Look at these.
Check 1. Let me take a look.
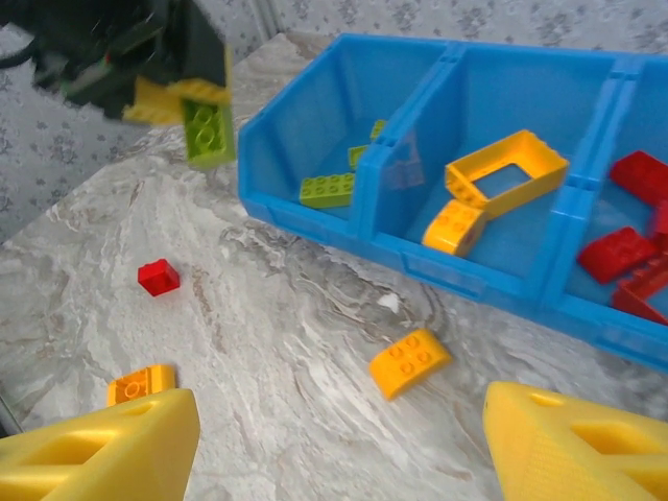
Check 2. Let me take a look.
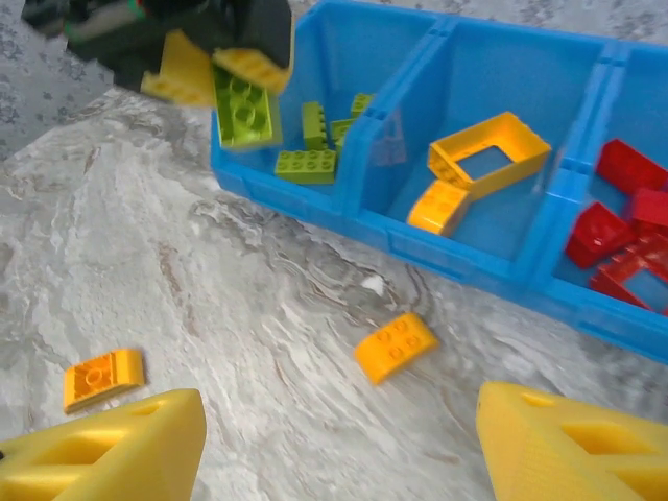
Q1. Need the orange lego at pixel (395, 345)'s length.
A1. about 6.1 cm

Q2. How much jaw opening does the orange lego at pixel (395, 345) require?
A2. about 3.4 cm

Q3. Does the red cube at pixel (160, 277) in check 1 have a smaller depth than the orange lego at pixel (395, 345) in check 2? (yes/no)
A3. no

